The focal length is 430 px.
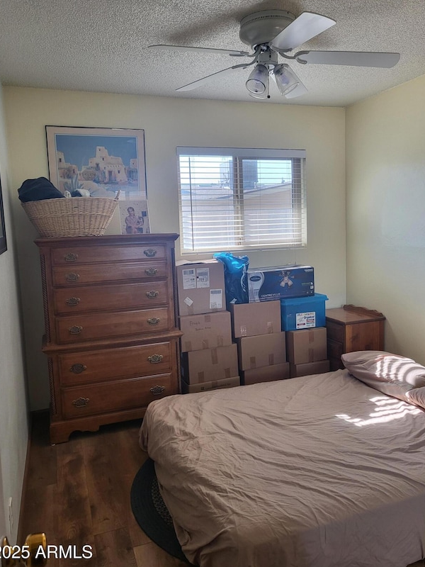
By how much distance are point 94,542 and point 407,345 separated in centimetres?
276

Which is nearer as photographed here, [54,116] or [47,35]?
[47,35]

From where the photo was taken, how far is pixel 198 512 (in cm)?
186

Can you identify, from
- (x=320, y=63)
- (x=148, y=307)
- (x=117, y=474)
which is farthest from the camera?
(x=148, y=307)

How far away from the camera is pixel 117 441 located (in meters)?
3.00

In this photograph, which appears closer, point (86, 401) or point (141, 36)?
point (141, 36)

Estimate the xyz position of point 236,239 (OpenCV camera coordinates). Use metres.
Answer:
(0.22, -0.40, 3.94)

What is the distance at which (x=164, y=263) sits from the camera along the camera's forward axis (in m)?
3.17

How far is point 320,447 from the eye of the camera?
221 cm

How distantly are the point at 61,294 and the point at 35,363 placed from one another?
795mm

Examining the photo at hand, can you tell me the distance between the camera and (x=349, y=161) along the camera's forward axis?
13.5ft

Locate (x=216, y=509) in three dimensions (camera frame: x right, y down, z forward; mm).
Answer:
(16, 923, 1785)

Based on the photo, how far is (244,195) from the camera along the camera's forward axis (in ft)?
12.8

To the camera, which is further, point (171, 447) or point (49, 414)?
point (49, 414)

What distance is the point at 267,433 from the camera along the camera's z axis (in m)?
2.40

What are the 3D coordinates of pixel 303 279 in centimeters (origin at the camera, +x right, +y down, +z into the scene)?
(78, -3, 371)

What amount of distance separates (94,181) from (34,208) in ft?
2.25

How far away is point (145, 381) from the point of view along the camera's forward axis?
3.18 m

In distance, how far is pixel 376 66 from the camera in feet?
7.28

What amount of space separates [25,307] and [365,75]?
3067 millimetres

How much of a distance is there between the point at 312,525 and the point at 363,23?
2408mm

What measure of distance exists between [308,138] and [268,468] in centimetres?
305

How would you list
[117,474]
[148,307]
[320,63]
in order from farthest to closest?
[148,307], [117,474], [320,63]
